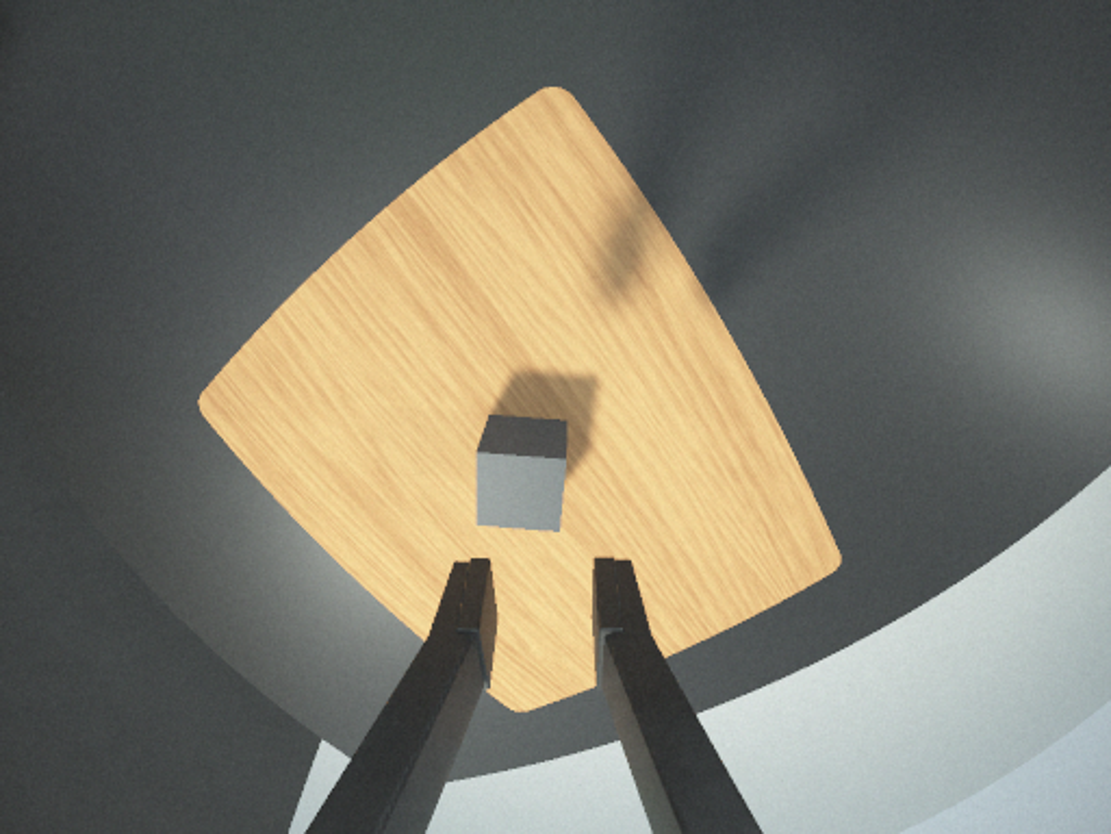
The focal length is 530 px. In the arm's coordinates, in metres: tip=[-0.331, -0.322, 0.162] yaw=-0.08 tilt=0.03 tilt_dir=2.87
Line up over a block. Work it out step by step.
Block: at (521, 472)
Going straight down, the gripper lands at: (552, 467)
Offset right in the image ≈ -0.012 m
Offset up in the image ≈ -0.002 m
Image right, in the arm's axes = (cos(yaw), sin(yaw)) = (cos(-0.08), sin(-0.08)) = (0.997, -0.080)
Image up, in the arm's axes = (-sin(yaw), cos(yaw)) = (0.080, 0.997)
Move = offset right × image right + offset up × image up = -0.012 × (0.997, -0.080) + (-0.002) × (0.080, 0.997) = (-0.012, -0.001) m
Goal = tip + move = (-0.331, -0.322) + (-0.012, -0.001) = (-0.343, -0.323) m
Length of the move = √((-0.012)² + (-0.001)²) = 0.012 m
Already lined up (within 0.02 m)? 0.012 < 0.02, so yes
